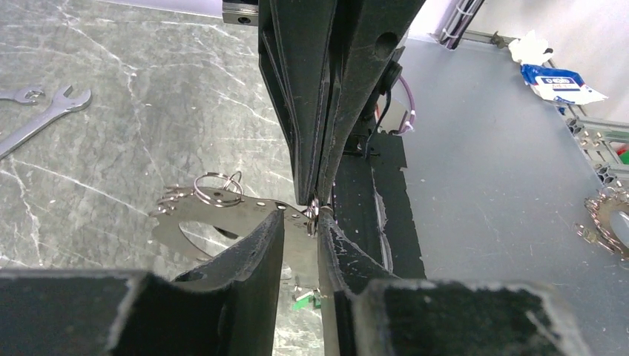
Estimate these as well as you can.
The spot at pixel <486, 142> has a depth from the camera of 57.6 cm.
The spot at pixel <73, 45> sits 53.2 cm from the camera.
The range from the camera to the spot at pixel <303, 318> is 36.2 cm.
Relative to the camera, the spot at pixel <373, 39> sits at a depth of 10.3 cm.
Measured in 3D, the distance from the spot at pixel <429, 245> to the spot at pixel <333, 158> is 35.4 cm.
